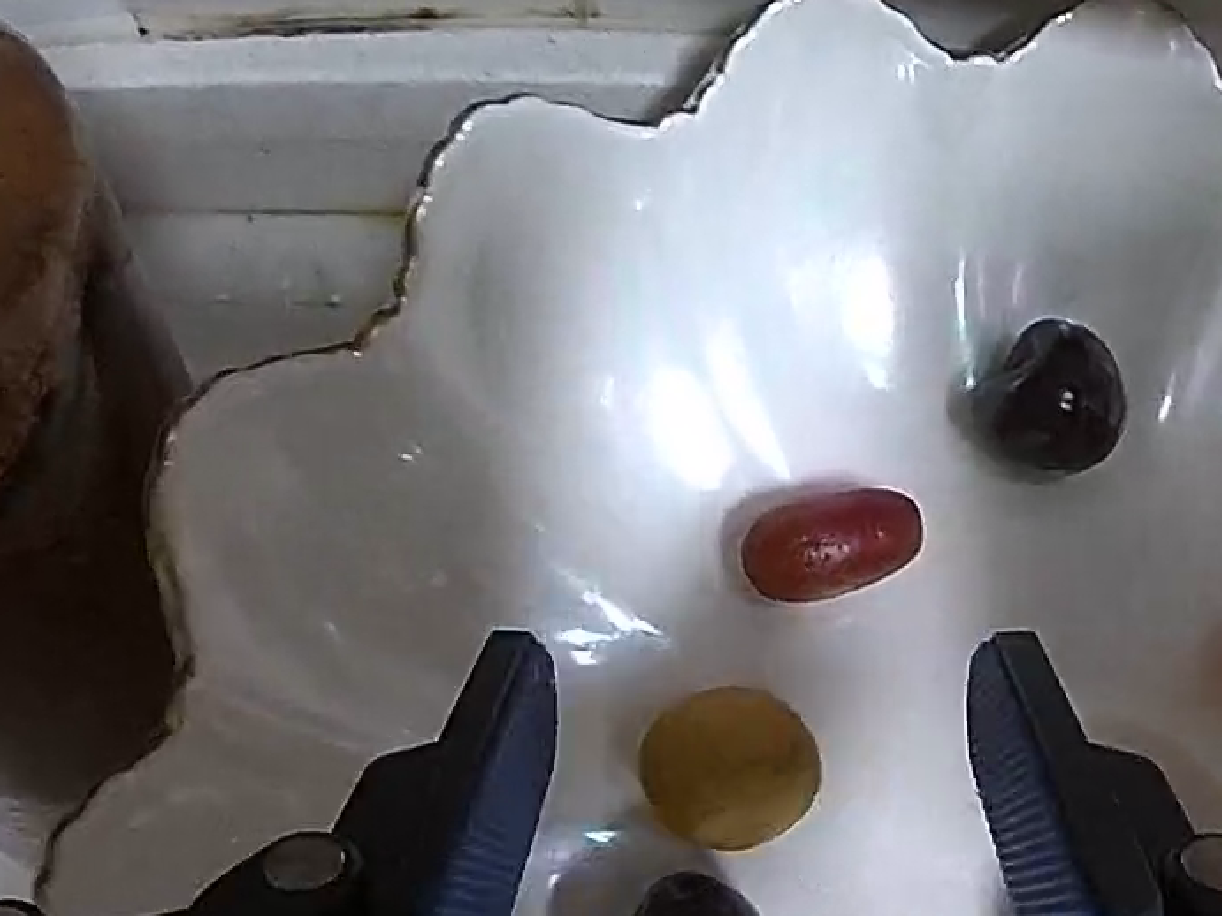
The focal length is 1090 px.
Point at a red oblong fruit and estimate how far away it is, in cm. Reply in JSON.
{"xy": [832, 543], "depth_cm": 18.3}
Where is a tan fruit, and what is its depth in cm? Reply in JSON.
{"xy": [731, 764], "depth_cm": 15.3}
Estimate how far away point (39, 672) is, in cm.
11.7
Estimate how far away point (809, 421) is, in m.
0.197
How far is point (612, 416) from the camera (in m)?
0.179
